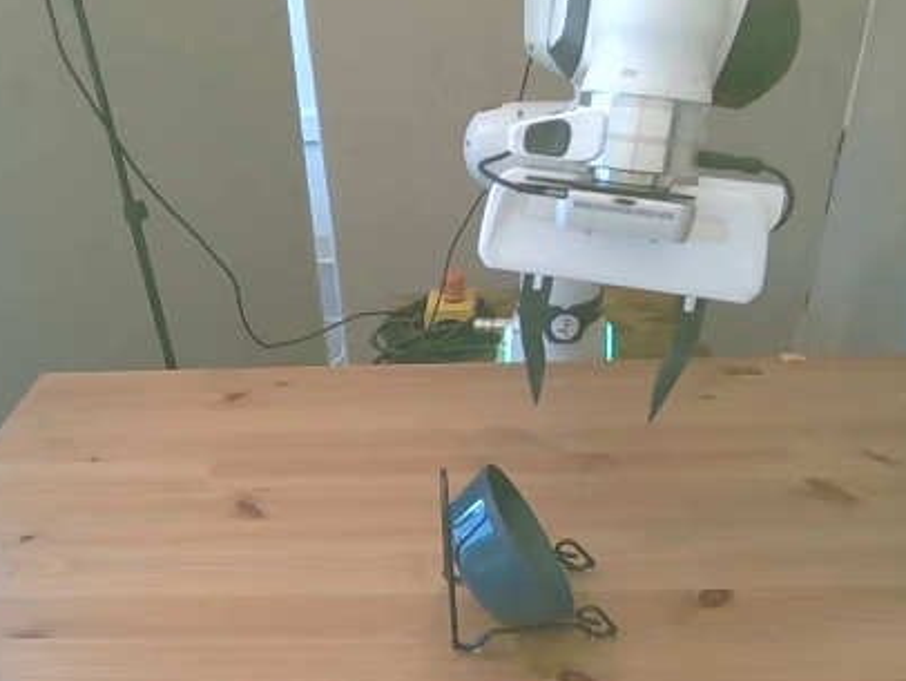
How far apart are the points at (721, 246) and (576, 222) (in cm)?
10.0
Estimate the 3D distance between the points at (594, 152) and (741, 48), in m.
0.15
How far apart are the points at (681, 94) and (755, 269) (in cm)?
12.7
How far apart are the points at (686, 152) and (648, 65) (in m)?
0.06
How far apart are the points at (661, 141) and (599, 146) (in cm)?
4.0
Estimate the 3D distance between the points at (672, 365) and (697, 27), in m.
0.22
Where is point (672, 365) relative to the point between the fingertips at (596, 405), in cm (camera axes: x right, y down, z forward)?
4.9, -2.8, -3.5
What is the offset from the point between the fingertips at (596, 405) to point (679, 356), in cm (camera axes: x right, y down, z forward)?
5.3, -3.5, -3.9
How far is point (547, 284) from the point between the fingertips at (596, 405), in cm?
10.2
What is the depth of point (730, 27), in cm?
61.7
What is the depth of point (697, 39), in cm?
54.3
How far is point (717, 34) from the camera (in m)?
0.55
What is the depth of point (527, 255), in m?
0.63
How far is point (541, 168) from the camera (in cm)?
59.9
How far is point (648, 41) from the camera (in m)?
0.54
